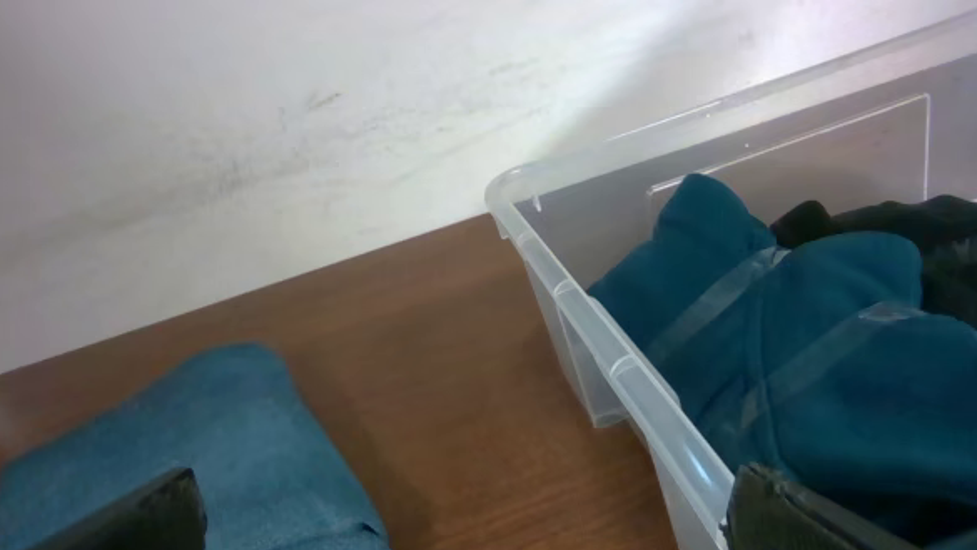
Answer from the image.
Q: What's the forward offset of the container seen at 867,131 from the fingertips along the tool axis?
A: Roughly 10.9 inches
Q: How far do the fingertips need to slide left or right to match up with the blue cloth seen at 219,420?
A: 6.1 inches to the left
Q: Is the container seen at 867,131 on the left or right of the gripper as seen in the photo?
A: Right
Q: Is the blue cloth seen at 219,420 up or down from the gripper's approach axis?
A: Down
